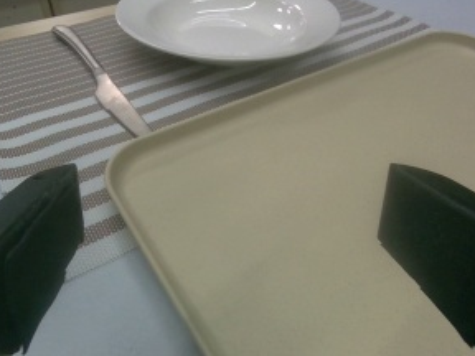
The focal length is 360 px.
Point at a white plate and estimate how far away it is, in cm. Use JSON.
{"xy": [218, 18], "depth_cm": 39.1}
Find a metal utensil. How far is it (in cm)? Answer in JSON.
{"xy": [112, 99], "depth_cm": 28.3}
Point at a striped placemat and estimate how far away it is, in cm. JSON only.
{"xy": [48, 127], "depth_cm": 25.8}
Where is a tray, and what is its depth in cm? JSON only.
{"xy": [246, 188], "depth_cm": 21.4}
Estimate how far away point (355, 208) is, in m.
0.20
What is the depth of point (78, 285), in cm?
17.1
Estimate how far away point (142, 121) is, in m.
0.27
